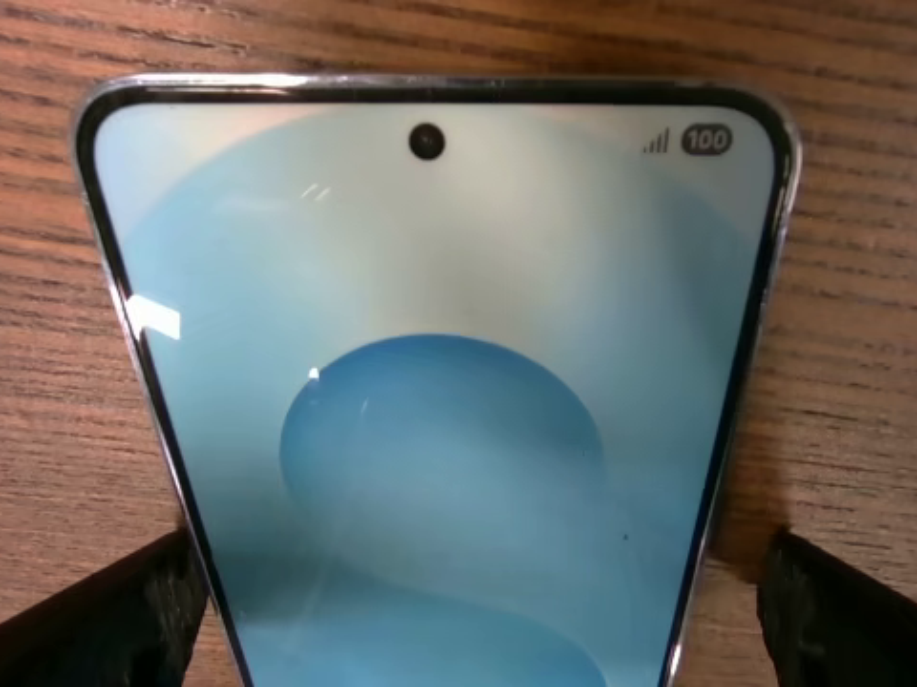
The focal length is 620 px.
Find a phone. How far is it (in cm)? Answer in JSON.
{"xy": [442, 266], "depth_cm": 6.8}
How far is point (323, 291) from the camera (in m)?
0.07
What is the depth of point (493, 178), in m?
0.06
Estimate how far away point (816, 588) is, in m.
0.08
